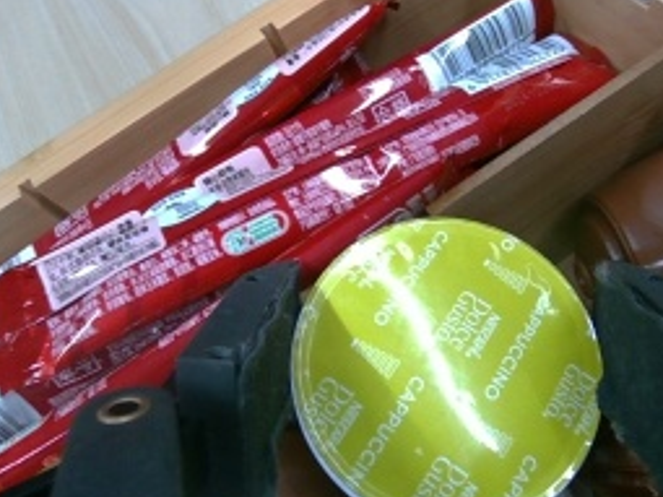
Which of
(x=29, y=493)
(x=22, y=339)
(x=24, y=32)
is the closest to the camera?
(x=29, y=493)

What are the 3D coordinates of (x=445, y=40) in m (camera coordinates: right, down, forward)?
(0.028, -0.051, 0.137)

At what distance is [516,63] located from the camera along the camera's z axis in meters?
0.131

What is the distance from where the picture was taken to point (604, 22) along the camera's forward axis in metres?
0.129

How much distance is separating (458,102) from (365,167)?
0.027 m

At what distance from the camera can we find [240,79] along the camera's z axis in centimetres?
14.6

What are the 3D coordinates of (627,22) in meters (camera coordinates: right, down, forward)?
(0.067, -0.051, 0.122)

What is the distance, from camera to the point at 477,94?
12.6 cm

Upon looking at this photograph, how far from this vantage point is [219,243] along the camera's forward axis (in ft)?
0.375

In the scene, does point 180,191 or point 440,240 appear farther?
point 180,191

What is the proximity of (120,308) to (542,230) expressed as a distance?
0.093 m

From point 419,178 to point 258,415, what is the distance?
61 millimetres

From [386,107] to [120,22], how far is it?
216 millimetres

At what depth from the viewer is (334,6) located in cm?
14.5

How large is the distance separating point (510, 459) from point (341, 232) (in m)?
0.052

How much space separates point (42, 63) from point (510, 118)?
260 mm

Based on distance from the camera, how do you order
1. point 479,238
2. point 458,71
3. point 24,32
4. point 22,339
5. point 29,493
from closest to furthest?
point 29,493 → point 479,238 → point 22,339 → point 458,71 → point 24,32

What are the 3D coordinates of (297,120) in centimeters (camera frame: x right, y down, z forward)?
(-0.7, -3.0, 13.4)

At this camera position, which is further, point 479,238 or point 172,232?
point 172,232

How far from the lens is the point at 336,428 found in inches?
3.14

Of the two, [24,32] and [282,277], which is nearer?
[282,277]

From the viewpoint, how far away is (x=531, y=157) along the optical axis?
0.108 m

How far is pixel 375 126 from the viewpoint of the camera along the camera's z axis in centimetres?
12.8
